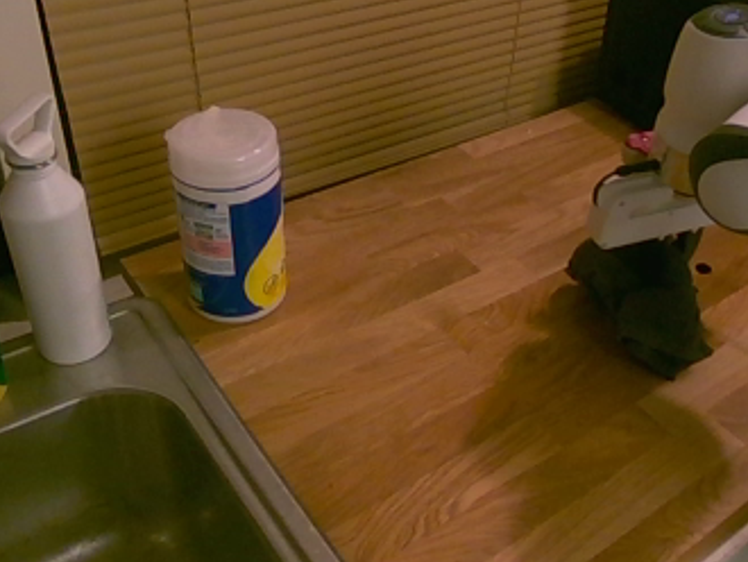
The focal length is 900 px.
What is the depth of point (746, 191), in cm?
71.0
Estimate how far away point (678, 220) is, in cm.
92.9
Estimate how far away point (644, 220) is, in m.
0.91
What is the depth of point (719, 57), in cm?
77.2
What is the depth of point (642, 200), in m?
0.89
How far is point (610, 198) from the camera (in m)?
0.89
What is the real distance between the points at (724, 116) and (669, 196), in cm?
12.0
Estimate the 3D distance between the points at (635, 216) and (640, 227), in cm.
2.0
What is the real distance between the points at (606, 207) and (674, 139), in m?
0.10
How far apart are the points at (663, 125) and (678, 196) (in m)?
0.08
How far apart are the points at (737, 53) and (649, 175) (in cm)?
16.8
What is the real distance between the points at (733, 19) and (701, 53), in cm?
4.1
